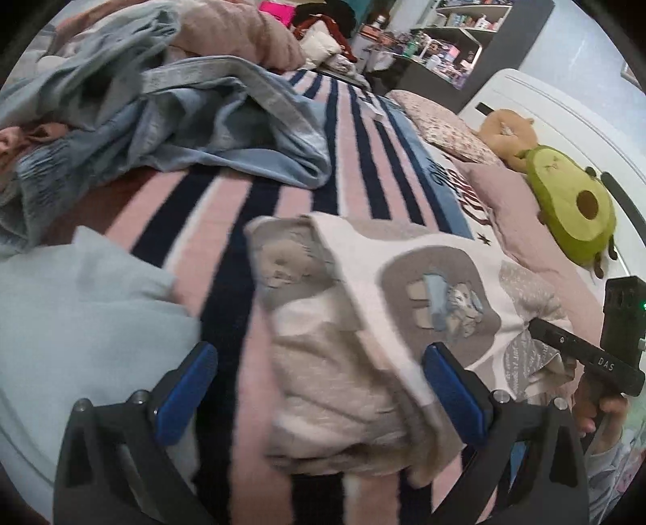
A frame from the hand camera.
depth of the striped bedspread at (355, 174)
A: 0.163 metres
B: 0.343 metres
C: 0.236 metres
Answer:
B: 0.343 metres
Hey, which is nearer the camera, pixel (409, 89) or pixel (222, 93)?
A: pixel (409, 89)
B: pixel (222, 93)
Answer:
B: pixel (222, 93)
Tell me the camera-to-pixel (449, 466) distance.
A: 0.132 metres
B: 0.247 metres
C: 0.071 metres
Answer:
A: 0.132 metres
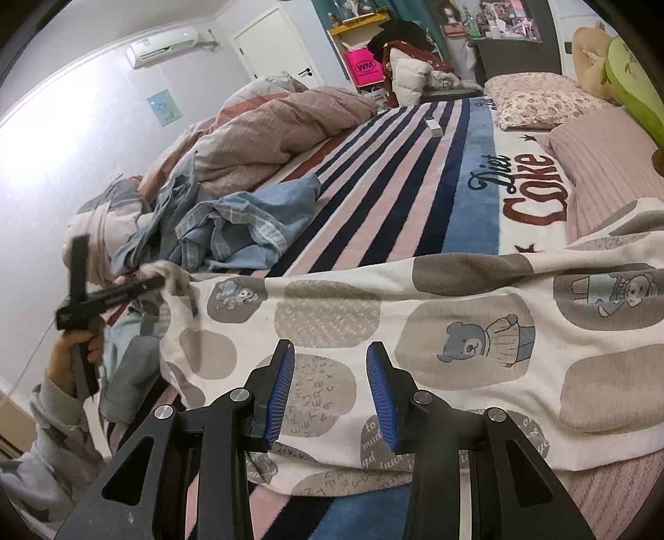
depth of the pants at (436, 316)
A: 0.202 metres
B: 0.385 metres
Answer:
A: 0.202 metres
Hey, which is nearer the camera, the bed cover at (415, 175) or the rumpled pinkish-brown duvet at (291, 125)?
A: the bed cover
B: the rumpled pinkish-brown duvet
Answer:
A: the bed cover
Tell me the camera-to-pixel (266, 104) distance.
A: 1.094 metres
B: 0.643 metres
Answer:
B: 0.643 metres
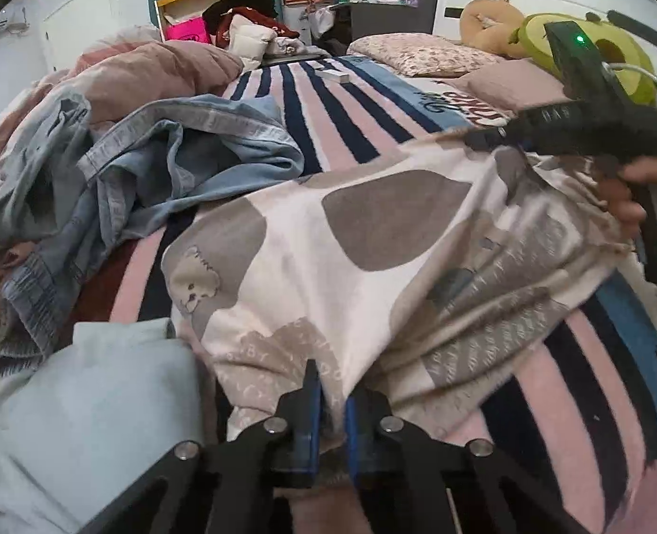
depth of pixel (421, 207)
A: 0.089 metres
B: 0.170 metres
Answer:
B: 0.170 metres
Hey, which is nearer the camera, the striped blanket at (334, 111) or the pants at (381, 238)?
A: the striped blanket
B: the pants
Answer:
B: the pants
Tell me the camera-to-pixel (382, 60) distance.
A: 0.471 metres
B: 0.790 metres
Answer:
B: 0.790 metres
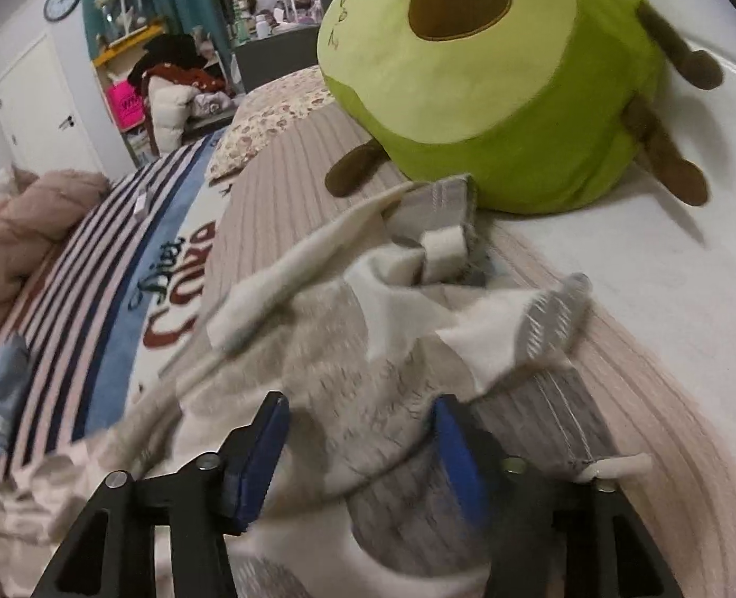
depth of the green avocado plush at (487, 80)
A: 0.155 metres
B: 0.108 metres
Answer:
A: 0.155 metres
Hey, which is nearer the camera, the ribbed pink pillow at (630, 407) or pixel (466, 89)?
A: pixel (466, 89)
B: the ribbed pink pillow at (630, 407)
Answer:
B: the ribbed pink pillow at (630, 407)
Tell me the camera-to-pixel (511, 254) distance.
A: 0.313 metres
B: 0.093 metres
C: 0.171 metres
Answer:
C: 0.171 metres
